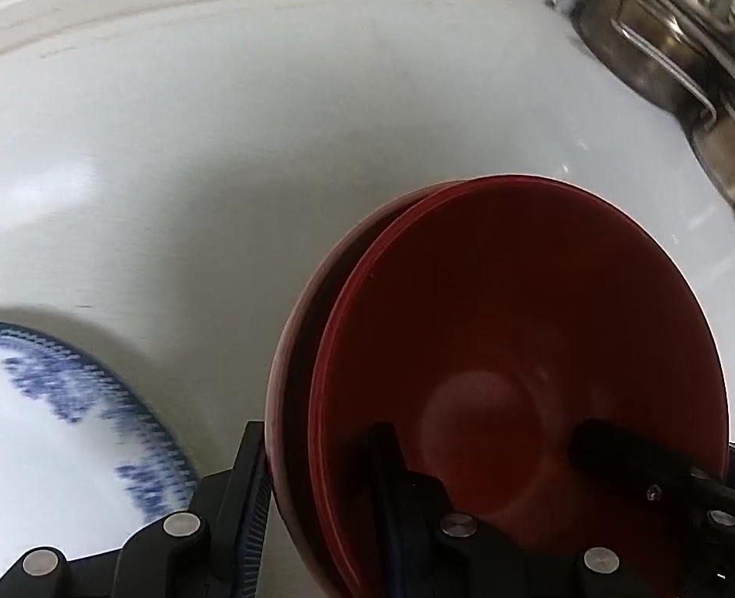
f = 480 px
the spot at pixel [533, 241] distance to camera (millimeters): 134
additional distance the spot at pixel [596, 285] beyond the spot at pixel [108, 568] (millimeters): 78
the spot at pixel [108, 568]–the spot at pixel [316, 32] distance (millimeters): 369
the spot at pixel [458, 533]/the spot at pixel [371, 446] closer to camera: spot at pixel [458, 533]
